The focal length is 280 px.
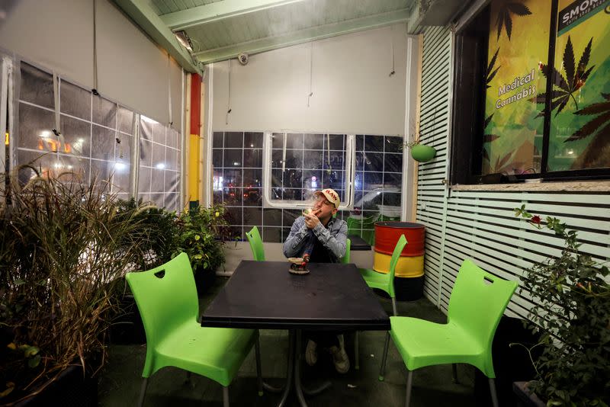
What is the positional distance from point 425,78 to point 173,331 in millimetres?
4344

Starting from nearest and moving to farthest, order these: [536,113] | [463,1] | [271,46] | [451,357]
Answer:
[451,357], [536,113], [463,1], [271,46]

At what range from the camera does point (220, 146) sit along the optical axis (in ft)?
14.4

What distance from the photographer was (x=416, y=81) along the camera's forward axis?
4.25 metres

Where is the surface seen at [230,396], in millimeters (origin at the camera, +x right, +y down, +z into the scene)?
(-505, 1314, 1875)

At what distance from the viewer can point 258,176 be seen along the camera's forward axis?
4.37 meters

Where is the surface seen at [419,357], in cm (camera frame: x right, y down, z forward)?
(62, 84, 149)

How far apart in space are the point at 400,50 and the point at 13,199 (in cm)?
472

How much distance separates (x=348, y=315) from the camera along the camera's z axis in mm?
1271

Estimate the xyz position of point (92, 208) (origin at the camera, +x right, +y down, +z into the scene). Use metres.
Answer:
(-1.21, 0.03, 1.57)

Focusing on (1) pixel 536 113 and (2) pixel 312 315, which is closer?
(2) pixel 312 315

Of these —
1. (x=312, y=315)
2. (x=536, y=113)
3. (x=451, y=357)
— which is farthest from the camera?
(x=536, y=113)

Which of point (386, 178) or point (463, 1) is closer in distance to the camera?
point (463, 1)

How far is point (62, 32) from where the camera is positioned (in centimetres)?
221

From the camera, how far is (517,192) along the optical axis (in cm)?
222

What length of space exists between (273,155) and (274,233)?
125 centimetres

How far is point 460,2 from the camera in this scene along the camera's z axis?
2867 mm

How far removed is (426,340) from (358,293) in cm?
56

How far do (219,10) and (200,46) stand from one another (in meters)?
0.92

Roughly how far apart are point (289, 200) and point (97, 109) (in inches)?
103

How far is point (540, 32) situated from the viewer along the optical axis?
7.58ft

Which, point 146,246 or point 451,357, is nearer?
point 451,357

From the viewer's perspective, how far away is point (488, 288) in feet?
5.19
